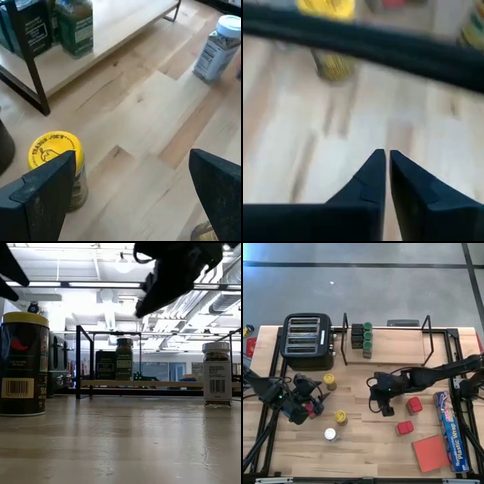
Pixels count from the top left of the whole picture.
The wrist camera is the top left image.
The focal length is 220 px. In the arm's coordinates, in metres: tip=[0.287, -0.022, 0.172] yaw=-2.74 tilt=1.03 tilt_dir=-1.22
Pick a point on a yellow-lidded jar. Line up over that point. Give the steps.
Yellow-lidded jar: pixel (49, 144)
Where the gripper would land: (107, 237)
Error right in the picture ≈ -0.059 m
Error up in the picture ≈ 0.055 m
Picture right, in the arm's axes = (cos(yaw), sin(yaw)) = (cos(-2.74), sin(-2.74)) = (-0.920, -0.391)
Picture up, in the arm's axes = (-sin(yaw), cos(yaw)) = (0.391, -0.920)
Move = error right * picture right + error up * picture up = -0.059 * (-0.920, -0.391) + 0.055 * (0.391, -0.920) = (0.076, -0.028) m
New position = tip + move = (0.287, -0.022) + (0.076, -0.028) = (0.363, -0.050) m
Length of the move = sqrt(0.076^2 + (-0.028)^2) = 0.081 m
Lined up before moving (within 0.02 m)? 0.081 >= 0.02, so no
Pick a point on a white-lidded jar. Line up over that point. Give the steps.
White-lidded jar: pixel (221, 45)
Where the gripper would land: (107, 237)
Error right in the picture ≈ 0.176 m
Error up in the picture ≈ 0.261 m
Picture right, in the arm's axes = (cos(yaw), sin(yaw)) = (cos(-2.74), sin(-2.74)) = (-0.920, -0.391)
Picture up, in the arm's axes = (-sin(yaw), cos(yaw)) = (0.391, -0.920)
Move = error right * picture right + error up * picture up = 0.176 * (-0.920, -0.391) + 0.261 * (0.391, -0.920) = (-0.060, -0.309) m
New position = tip + move = (0.287, -0.022) + (-0.060, -0.309) = (0.227, -0.331) m
Length of the move = sqrt((-0.060)^2 + (-0.309)^2) = 0.315 m
Lined up before moving (within 0.02 m)? 0.315 >= 0.02, so no
